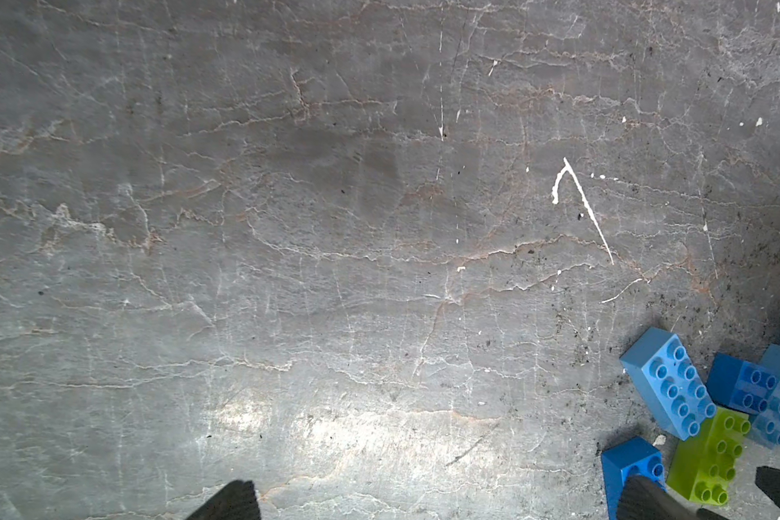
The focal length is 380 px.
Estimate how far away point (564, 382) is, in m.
0.239
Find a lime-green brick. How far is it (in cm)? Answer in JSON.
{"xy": [703, 466], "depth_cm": 25.7}
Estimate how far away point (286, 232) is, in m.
0.184
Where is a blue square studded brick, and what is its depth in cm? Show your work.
Pixel: (658, 363)
Edges: (641, 336), (699, 431)
Span in the image = √((699 - 641)² + (431 - 336)²) = 111 px
Physical span ≈ 7.0 cm
Depth = focal length · physical span / span in the image = 380 · 7.0 / 111 = 24.0 cm
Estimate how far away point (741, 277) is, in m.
0.270
